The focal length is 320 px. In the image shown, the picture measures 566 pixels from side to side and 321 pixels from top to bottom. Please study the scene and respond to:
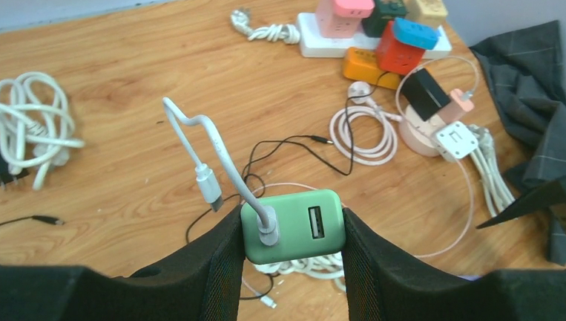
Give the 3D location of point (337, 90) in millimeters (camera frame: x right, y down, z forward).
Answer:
(94, -120, 550)

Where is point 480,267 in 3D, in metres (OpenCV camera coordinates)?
(0.298, 0.161, 0.462)

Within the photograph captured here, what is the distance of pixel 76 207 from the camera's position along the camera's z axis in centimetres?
39.8

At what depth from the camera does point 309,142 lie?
0.497 metres

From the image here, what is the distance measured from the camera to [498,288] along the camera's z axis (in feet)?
0.112

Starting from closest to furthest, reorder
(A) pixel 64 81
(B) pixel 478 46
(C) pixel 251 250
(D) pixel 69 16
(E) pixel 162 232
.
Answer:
(C) pixel 251 250
(E) pixel 162 232
(A) pixel 64 81
(D) pixel 69 16
(B) pixel 478 46

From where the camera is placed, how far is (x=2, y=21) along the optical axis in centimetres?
48.4

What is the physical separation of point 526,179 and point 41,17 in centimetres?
79.0

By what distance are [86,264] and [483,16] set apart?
2.779 feet

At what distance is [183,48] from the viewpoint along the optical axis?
527 mm

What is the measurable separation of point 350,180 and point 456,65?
0.370 metres

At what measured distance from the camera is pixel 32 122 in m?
0.375

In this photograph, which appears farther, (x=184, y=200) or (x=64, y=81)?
(x=64, y=81)

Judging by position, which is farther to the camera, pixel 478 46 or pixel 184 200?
pixel 478 46

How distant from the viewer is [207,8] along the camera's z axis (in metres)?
0.572

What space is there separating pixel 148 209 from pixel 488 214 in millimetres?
516

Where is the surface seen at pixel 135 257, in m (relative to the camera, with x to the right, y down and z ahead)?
(-0.176, 0.116, 0.386)

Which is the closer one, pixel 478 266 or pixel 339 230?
pixel 339 230

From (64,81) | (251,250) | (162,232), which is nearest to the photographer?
(251,250)

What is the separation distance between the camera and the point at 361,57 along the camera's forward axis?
54.2 centimetres

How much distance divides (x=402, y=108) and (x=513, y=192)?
23.6cm

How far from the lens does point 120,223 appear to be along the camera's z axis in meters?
0.400

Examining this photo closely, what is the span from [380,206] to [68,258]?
1.339ft
